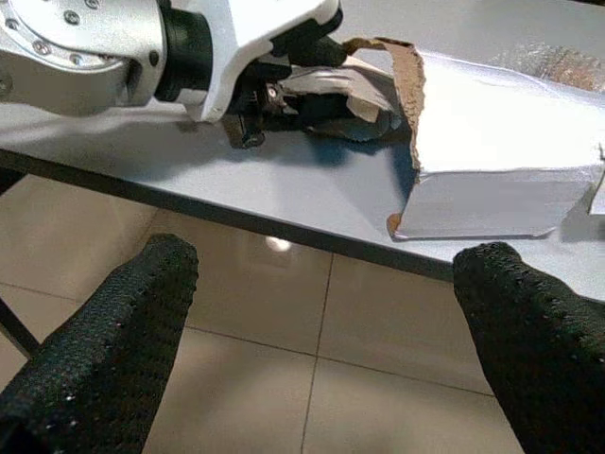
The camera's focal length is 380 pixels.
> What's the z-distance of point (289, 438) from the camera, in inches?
The depth is 30.0 in.
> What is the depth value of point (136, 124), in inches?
It's roughly 10.0 in from the lens.
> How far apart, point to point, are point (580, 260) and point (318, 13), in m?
It comes to 0.194 m.
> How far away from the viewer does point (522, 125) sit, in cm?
Maybe 19.6 cm.
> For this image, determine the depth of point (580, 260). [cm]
It's 21.2 cm away.
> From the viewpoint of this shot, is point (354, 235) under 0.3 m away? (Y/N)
Y.
